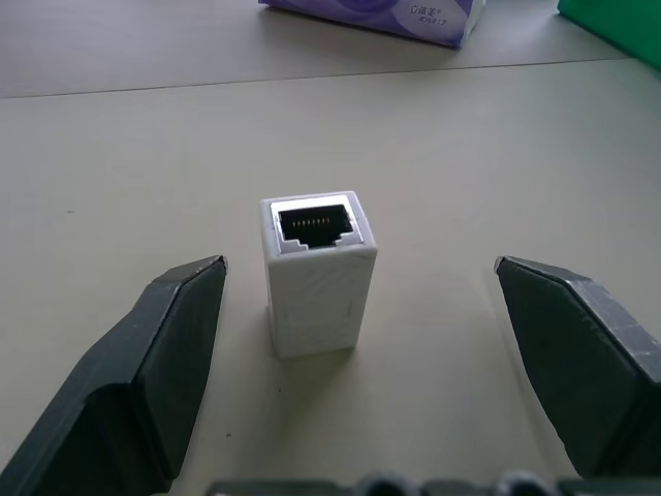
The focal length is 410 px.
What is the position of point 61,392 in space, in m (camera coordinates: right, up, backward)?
(-0.038, -0.020, -0.057)

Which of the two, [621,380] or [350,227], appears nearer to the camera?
[621,380]

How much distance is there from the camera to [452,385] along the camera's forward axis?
9.8 centimetres

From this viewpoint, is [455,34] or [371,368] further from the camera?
[455,34]

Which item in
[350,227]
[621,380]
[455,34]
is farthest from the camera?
[455,34]

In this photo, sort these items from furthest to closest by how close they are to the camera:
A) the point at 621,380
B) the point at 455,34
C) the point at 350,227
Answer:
the point at 455,34 > the point at 350,227 > the point at 621,380

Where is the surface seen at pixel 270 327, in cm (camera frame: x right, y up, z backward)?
(-1.6, -2.0, -10.8)

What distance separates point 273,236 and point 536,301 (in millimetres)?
57

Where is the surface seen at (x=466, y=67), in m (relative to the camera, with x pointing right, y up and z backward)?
(0.078, 0.105, -0.233)

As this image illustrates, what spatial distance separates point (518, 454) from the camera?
8.8cm

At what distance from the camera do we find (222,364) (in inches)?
3.94

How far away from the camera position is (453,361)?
0.336ft

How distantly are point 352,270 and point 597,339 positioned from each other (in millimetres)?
45

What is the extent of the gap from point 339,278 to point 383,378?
31mm

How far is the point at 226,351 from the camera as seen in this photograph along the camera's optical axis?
0.336 ft

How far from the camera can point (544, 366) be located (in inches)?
3.20

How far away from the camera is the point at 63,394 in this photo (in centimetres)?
5.6

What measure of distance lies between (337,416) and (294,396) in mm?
11

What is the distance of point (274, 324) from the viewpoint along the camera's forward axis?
0.093 meters

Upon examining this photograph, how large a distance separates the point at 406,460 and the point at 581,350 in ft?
0.141

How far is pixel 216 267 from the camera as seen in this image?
9.1 centimetres

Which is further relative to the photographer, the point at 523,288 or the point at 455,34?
the point at 455,34
